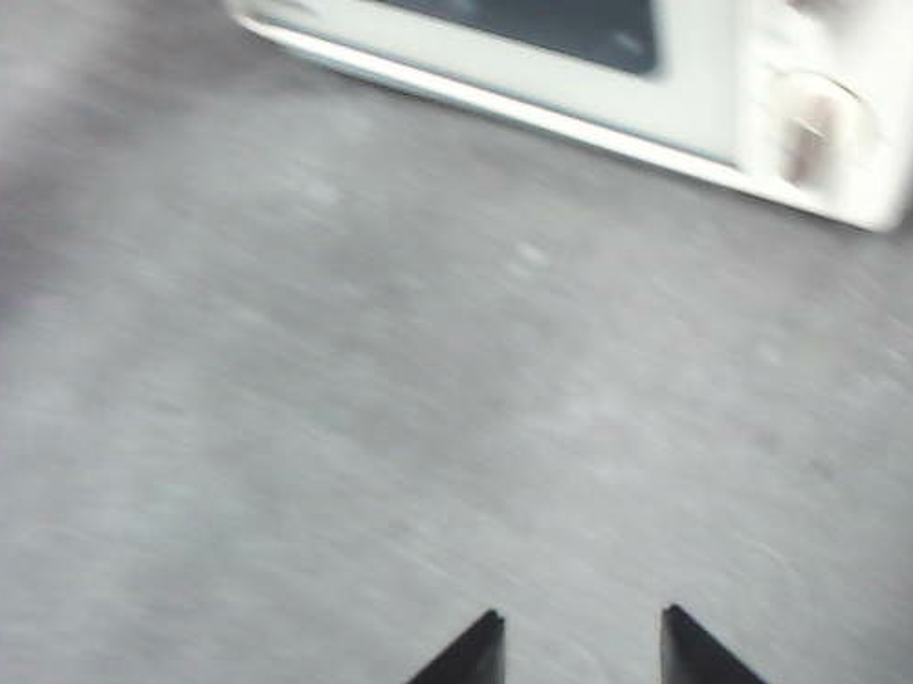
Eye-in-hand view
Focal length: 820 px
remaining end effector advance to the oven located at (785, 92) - 0.221 m
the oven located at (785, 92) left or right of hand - right
